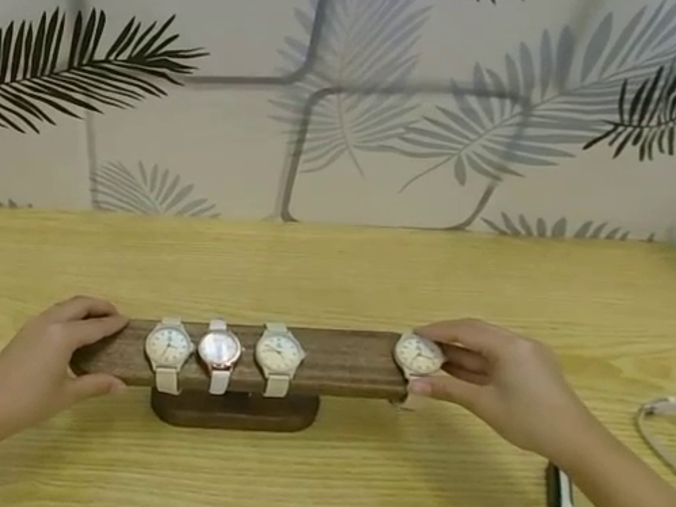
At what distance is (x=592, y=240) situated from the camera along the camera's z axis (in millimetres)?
811

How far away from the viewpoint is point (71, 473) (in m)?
0.491

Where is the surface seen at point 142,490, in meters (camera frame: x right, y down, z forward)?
(-0.137, 0.185, 0.495)

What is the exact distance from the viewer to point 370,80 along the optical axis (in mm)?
603

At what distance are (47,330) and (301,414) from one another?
21.8 centimetres

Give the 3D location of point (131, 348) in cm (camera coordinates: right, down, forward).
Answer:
(-14.7, 7.7, 49.5)

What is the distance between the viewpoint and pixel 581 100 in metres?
0.627

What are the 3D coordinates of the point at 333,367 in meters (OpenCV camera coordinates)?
(-0.006, 0.087, 0.517)

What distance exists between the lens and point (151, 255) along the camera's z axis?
65.7 cm

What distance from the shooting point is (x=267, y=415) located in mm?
544

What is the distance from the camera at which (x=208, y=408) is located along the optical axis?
0.529m

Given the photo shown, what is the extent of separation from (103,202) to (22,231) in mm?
88

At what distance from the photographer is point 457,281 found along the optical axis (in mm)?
715

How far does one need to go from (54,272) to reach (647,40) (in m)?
0.523

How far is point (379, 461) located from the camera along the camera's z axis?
0.561 m
